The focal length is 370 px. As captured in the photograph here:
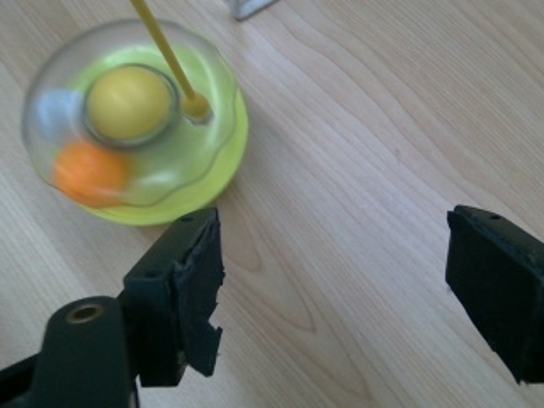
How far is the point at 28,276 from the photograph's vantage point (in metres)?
0.190

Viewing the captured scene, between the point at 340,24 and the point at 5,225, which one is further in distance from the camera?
the point at 340,24

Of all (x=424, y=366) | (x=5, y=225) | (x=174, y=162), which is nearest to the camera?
(x=174, y=162)

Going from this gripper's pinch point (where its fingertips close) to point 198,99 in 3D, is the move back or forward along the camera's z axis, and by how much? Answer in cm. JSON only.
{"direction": "forward", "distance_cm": 4.3}

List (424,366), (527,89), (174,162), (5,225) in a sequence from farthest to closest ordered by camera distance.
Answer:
(527,89), (5,225), (424,366), (174,162)

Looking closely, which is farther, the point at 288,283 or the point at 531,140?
the point at 531,140

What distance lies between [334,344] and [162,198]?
10.6cm

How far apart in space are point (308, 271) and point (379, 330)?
4.6 centimetres

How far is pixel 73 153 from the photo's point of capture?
15.1cm

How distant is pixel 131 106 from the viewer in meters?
0.148

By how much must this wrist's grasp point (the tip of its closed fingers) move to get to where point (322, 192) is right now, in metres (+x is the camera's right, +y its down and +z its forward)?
(0.009, -0.013, 0.091)

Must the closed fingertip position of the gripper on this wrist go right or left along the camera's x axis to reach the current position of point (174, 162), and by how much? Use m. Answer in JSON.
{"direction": "left", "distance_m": 0.058}

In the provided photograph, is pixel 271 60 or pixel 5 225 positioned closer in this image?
pixel 5 225

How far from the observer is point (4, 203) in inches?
7.92

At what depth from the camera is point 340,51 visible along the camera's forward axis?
0.230m

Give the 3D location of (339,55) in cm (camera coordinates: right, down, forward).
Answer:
(4.3, -9.4, 22.9)

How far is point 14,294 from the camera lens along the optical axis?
18.8 centimetres

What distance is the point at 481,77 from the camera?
22.8 cm

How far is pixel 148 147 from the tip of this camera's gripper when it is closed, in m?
0.084

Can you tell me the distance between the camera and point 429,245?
0.194 m

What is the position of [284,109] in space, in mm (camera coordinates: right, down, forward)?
(8, -55, 217)

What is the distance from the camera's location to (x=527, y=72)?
0.230 m

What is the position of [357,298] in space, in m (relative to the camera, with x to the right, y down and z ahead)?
(0.044, 0.048, 0.186)

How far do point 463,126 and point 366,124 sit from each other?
0.200 feet

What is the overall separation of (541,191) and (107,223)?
244mm

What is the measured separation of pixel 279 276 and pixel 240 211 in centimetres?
4.0

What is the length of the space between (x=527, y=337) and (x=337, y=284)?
0.124 metres
